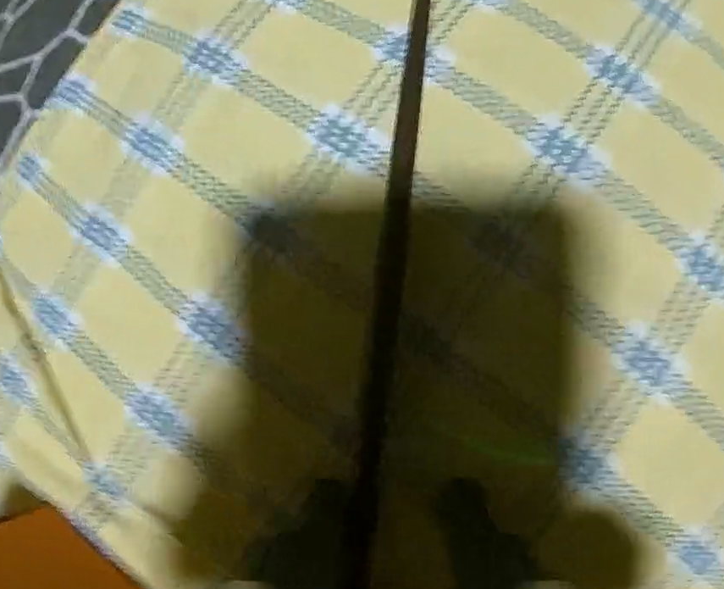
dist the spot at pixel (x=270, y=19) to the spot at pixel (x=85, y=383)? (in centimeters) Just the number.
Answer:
12.3
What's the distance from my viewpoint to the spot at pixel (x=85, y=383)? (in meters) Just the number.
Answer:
0.145
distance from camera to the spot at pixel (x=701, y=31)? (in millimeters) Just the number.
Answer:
118
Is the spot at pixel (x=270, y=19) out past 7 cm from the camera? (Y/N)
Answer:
Y.
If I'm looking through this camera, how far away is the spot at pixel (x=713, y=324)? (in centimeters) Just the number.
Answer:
11.5
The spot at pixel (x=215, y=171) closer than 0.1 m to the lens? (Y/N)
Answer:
N.
